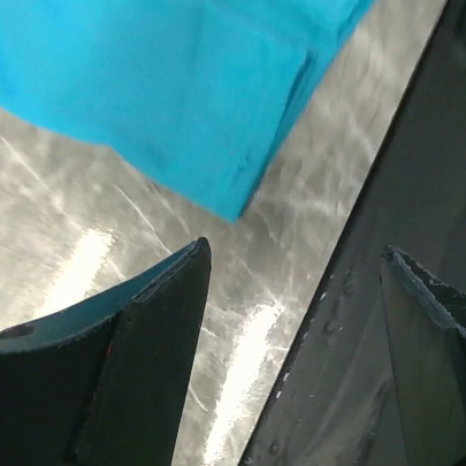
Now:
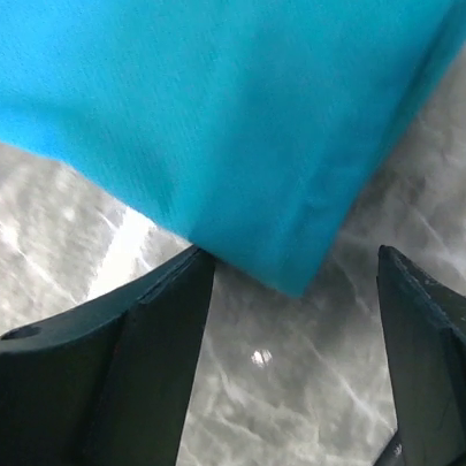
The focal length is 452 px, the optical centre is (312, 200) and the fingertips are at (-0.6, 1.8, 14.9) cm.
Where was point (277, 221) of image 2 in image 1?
[223, 179]
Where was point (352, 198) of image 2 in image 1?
[263, 167]
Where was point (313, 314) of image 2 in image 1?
[245, 244]
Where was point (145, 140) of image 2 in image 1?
[150, 138]
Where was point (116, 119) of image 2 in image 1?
[134, 127]
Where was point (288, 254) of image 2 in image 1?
[230, 198]
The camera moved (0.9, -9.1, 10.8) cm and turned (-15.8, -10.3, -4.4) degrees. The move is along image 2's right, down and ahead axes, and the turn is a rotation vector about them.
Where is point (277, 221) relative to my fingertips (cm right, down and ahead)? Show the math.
Same point in image 1: (223, 179)
Lens distortion: small
Corrected for the turn = (223, 179) rotated by (15.8, 10.3, 4.4) degrees = (310, 47)
Shift in y = 47 - 221 = -174 px
Pixels from centre = 47 - 200 = -153 px
Depth = (focal length * move down - pixels from centre * move ahead) / shift = (452 * (-9.1) - (-153) * 10.8) / (-174) = (-4113.2 - (-1652.4)) / (-174) = -2460.8 / (-174) = 14.1 cm
Right of the camera = (x - centre x) * depth / focal length = (277 - 312) * 14.1 / 452 = -1.1 cm
Down from the camera = (y - centre y) * depth / focal length = (221 - 200) * 14.1 / 452 = 0.7 cm
From the fingertips = (right, down, depth) - fingertips = (-1.1, 0.7, 14.1) - (-0.6, 1.8, 14.9) = (-0.5, -1.1, -0.8) cm
Between the fingers? maybe
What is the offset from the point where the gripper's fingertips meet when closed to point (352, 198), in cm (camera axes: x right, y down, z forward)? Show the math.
Same point in image 1: (263, 167)
Lens distortion: small
Corrected for the turn = (263, 167) rotated by (15.8, 10.3, 4.4) degrees = (352, 35)
Shift in y = 35 - 198 = -163 px
Pixels from centre = 35 - 200 = -165 px
Depth = (focal length * move down - pixels from centre * move ahead) / shift = (452 * (-9.1) - (-165) * 10.8) / (-163) = (-4113.2 - (-1782)) / (-163) = -2331.2 / (-163) = 14.3 cm
Right of the camera = (x - centre x) * depth / focal length = (352 - 312) * 14.3 / 452 = 1.3 cm
Down from the camera = (y - centre y) * depth / focal length = (198 - 200) * 14.3 / 452 = -0.1 cm
From the fingertips = (right, down, depth) - fingertips = (1.3, -0.1, 14.3) - (-0.6, 1.8, 14.9) = (1.9, -1.9, -0.6) cm
Between the fingers? maybe
